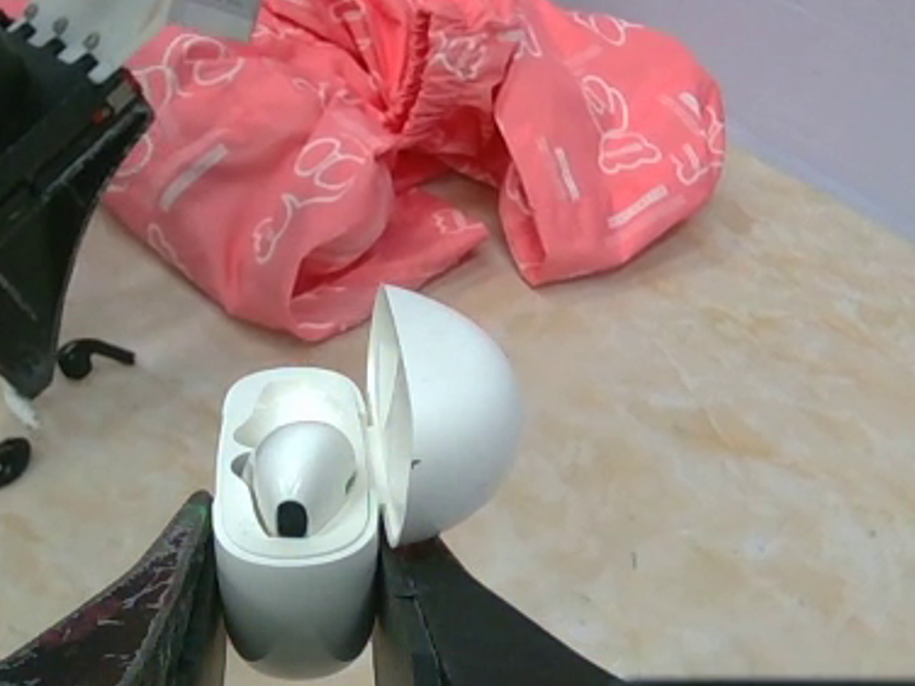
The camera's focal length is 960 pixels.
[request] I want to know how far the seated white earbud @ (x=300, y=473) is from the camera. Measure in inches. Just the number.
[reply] 4.5
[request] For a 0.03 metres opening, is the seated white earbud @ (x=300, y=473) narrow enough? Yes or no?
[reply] yes
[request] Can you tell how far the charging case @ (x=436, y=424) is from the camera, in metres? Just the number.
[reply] 0.108
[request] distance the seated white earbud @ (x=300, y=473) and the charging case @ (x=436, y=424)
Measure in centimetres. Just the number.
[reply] 1.8
